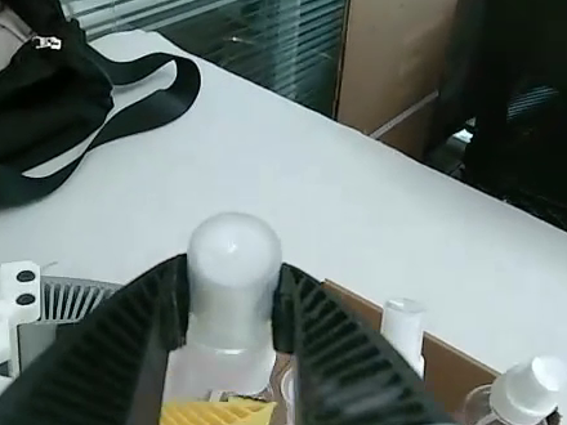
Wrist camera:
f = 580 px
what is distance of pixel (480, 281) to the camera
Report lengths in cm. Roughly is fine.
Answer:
I'd say 50 cm.
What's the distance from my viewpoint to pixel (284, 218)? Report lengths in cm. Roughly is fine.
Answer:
54 cm from the camera.
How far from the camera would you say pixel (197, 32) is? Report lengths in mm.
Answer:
Somewhere near 913 mm.
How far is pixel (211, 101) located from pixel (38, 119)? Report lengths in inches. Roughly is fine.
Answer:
9 in
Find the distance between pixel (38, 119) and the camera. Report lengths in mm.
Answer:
I'd say 479 mm.
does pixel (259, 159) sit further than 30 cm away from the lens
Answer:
Yes
